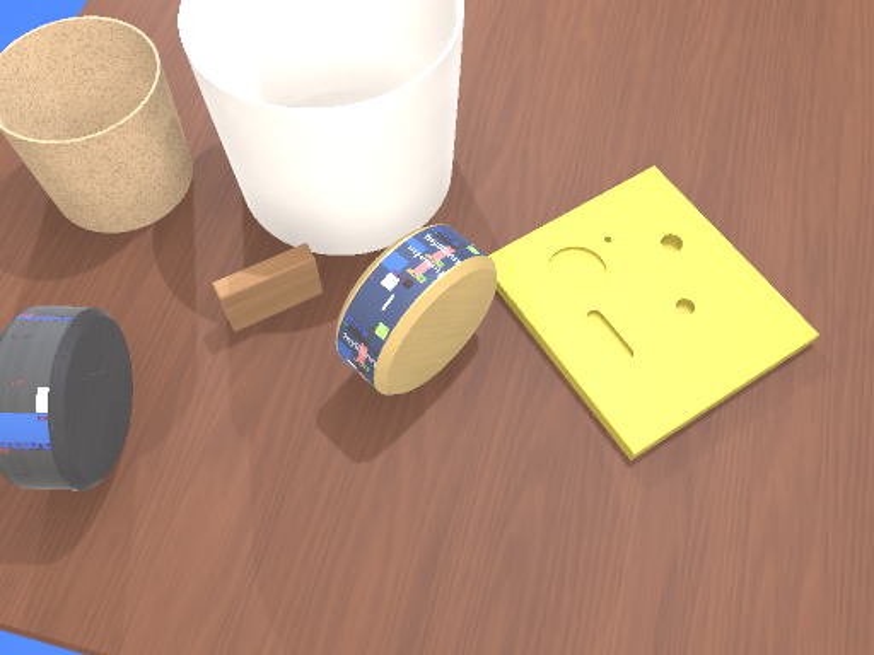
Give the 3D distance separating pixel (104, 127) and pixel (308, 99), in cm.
12.8
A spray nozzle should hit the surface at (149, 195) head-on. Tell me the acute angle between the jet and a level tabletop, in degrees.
3
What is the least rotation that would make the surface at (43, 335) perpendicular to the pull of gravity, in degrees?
16
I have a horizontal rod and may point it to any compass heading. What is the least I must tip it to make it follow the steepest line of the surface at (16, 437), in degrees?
48
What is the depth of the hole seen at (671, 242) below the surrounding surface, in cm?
0.8
